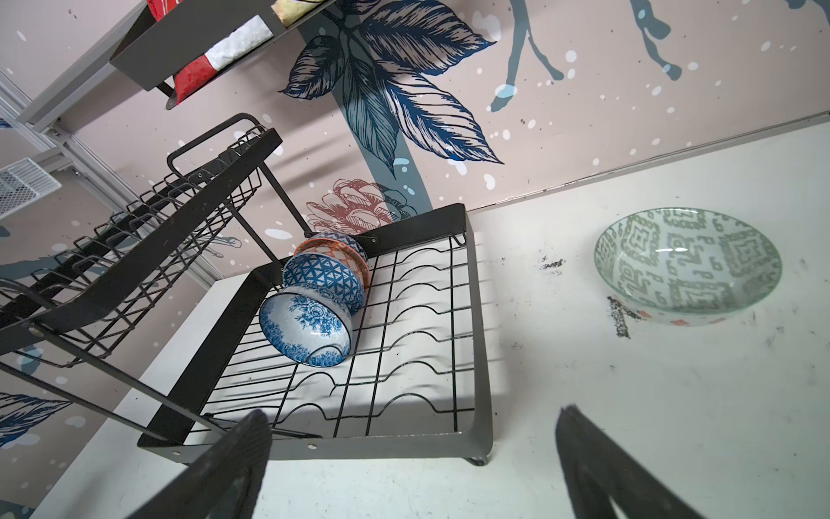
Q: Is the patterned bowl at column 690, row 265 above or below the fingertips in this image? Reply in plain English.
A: The patterned bowl at column 690, row 265 appears above the fingertips in the image.
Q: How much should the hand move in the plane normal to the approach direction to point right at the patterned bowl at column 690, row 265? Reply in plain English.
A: Aligning the claw with the patterned bowl at column 690, row 265 in the gripper's frame takes 27.0 cm right and 4.7 cm down.
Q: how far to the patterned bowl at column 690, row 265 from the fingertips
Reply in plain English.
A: The fingertips are 32.9 cm from the patterned bowl at column 690, row 265.
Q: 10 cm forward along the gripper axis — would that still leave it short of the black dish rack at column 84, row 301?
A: no
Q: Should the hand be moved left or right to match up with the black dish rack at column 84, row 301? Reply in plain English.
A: The answer is left.
